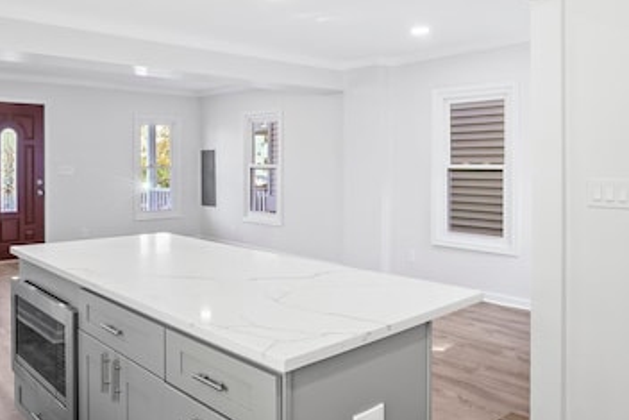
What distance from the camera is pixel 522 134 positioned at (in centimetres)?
533

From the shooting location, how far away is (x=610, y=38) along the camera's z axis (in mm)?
2617

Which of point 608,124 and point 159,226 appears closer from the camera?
point 608,124

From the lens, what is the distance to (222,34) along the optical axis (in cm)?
473

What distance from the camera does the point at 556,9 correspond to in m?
2.71

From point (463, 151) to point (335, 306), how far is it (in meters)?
4.33

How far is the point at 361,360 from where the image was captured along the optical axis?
164 centimetres

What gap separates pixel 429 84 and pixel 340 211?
1864mm

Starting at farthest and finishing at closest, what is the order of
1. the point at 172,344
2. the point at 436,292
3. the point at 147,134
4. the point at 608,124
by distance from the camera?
the point at 147,134 → the point at 608,124 → the point at 436,292 → the point at 172,344

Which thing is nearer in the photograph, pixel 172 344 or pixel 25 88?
pixel 172 344

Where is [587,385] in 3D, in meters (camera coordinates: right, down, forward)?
(1.16, 0.75, 2.84)

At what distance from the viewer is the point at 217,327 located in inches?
60.2

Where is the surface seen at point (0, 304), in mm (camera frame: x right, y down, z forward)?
(-2837, 872, 4835)

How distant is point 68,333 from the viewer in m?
2.13

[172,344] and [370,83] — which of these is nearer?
[172,344]

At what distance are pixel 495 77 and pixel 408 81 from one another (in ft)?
3.03

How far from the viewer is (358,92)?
640 centimetres

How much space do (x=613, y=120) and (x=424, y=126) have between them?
11.2 feet

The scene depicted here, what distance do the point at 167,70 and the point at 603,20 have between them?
3.19 metres

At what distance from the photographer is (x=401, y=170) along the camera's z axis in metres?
6.28

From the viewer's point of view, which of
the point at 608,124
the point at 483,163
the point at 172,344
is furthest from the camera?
the point at 483,163

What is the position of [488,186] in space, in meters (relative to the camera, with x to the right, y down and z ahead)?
(1.59, -0.24, 5.69)

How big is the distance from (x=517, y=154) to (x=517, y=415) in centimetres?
274
